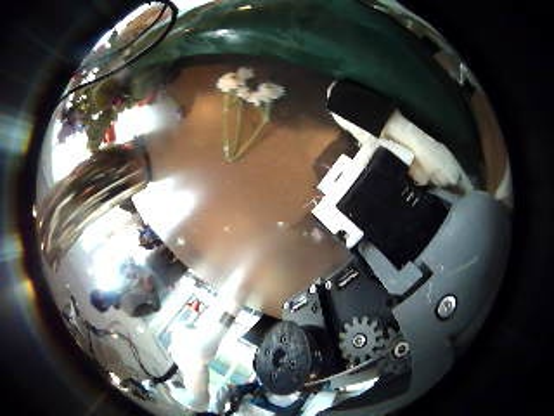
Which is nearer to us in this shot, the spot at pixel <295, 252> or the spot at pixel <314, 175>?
spot at pixel <314, 175>

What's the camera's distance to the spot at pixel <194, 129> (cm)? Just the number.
8.6

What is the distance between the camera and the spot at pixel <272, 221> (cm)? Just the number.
10.1

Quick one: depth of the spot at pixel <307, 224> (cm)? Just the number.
9.0

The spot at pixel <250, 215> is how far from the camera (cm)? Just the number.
10.8

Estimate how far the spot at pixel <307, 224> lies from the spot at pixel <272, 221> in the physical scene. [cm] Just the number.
2.7

